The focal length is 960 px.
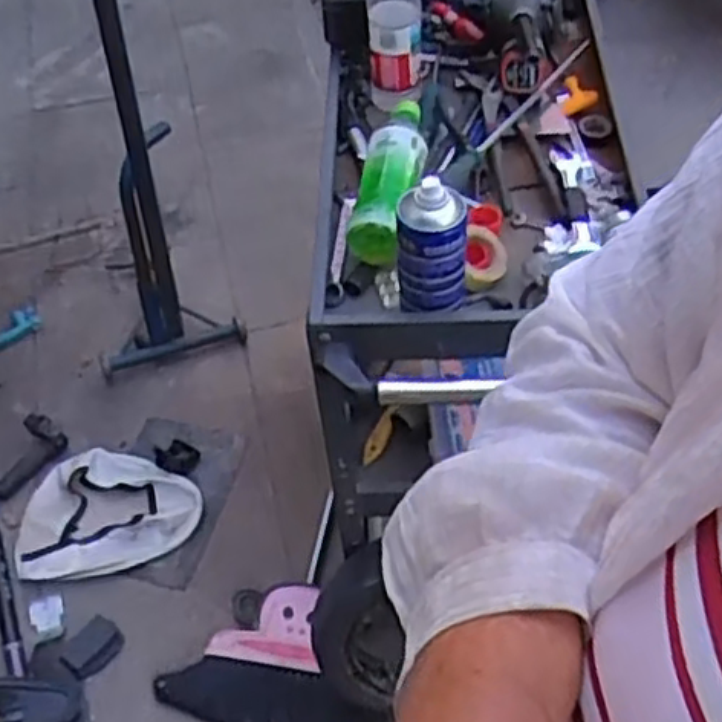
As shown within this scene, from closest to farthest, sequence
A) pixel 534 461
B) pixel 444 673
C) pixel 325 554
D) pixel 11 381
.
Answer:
pixel 444 673, pixel 534 461, pixel 325 554, pixel 11 381

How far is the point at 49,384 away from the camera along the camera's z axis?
71.83 inches

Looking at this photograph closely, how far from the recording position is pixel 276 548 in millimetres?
1584

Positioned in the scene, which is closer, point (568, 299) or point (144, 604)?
point (568, 299)

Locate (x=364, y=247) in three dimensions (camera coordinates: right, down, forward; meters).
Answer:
(0.004, -0.120, 1.005)

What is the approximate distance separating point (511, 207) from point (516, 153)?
0.089 m

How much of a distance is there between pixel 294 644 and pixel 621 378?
119.1cm

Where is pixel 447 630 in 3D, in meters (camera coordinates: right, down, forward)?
(0.027, 0.084, 0.304)

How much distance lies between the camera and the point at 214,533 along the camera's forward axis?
158.9 cm

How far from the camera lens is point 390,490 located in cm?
115.3

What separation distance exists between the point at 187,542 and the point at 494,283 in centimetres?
83.5

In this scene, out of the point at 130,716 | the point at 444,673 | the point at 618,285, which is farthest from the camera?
the point at 130,716

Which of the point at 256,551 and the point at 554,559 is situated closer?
the point at 554,559

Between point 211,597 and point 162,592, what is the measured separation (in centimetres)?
8.2

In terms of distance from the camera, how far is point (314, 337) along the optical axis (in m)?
0.936

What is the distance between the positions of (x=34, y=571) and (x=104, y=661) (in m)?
0.203

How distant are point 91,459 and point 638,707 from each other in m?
1.520

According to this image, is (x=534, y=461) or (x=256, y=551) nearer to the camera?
(x=534, y=461)

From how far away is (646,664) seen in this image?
0.274 meters

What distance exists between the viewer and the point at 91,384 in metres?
1.820

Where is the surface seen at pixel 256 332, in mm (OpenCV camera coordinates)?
(-211, -58, 1943)

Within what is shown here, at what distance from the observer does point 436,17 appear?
4.347ft

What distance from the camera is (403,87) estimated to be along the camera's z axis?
49.38 inches
